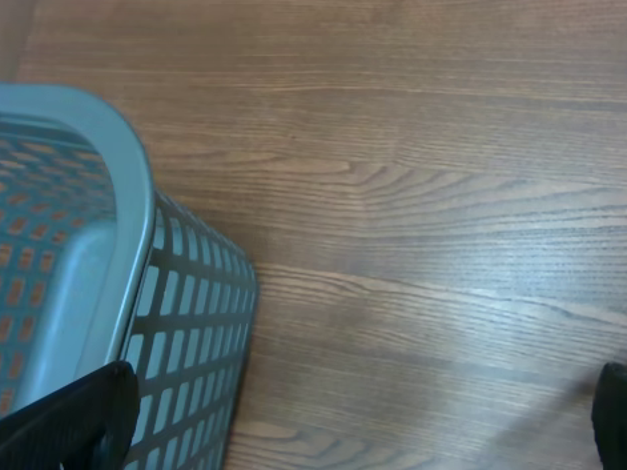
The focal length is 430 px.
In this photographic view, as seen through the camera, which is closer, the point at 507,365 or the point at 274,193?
the point at 507,365

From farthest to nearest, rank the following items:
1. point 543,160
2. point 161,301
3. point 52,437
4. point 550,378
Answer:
1. point 543,160
2. point 550,378
3. point 161,301
4. point 52,437

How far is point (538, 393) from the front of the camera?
0.389 m

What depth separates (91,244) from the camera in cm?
52.7

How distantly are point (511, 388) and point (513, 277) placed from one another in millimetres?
107

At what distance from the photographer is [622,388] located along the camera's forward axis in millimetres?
77

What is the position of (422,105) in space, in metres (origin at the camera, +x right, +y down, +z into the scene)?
(0.122, -0.144, 0.470)

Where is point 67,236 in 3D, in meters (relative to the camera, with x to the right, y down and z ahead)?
(-0.275, 0.002, 0.517)

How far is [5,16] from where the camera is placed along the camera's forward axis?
63.2cm

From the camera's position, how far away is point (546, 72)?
44.1cm

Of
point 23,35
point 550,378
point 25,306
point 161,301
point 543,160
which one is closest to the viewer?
point 161,301

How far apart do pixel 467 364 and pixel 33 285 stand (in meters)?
0.461

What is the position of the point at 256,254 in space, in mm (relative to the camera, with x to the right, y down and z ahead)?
(-61, 22, 488)

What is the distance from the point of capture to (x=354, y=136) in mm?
484

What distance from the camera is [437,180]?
17.75 inches

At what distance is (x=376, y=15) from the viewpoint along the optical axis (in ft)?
1.661

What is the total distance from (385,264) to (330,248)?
0.061m

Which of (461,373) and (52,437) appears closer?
(52,437)

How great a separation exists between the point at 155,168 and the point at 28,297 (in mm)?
191

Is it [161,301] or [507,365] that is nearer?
[161,301]

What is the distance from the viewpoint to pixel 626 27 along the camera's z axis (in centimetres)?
42.7

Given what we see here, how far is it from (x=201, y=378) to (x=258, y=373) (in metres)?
0.126

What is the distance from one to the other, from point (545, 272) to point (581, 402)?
126mm
